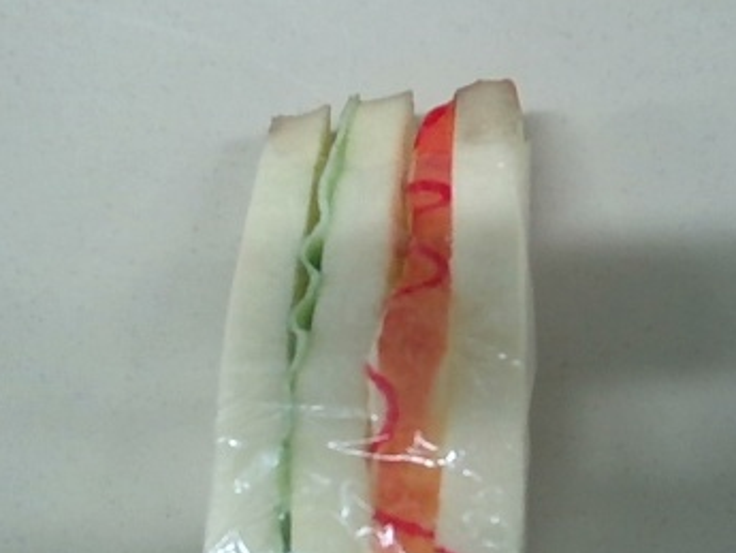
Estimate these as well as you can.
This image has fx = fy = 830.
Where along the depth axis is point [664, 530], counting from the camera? 7.3 inches
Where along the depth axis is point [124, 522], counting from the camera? 8.0 inches
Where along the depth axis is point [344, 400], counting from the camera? 4.6 inches
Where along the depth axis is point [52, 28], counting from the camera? 7.3 inches
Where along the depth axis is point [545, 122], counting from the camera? 6.9 inches
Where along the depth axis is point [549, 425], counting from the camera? 7.3 inches
